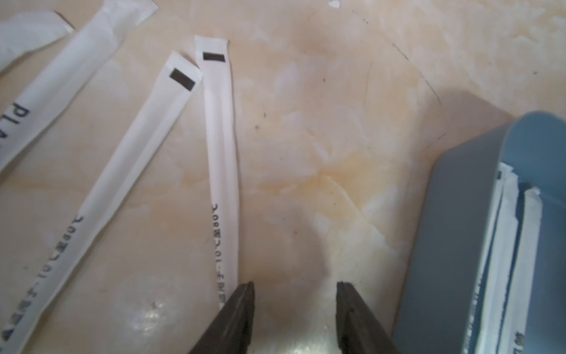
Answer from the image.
**Could you estimate how far the storage box at column 445, row 233 is from the camera? A rough figure will do. Reply in plain English.**
Roughly 10 centimetres.

**What is the depth value of pixel column 415, row 344? A rough figure will do. Reply in plain English.**
Roughly 9 centimetres.

**Tell me the distance from the viewpoint to pixel column 502, row 249. A rough figure will do. Reply in plain English.**
About 11 centimetres from the camera.

**Estimate the camera's range to pixel column 86, row 178. A rough figure will do. Reply in plain English.**
Roughly 9 centimetres from the viewpoint.

**Camera distance of pixel column 310, row 198? A rough figure will do. Reply in plain English.**
11 centimetres.

**What's the range from the camera to pixel column 404, row 198? A rough figure will do. Reply in plain English.**
Close to 12 centimetres.

**Looking at this photo, what's the depth of pixel column 335, row 102? A rough figure will do. Reply in plain English.**
It's roughly 11 centimetres from the lens.

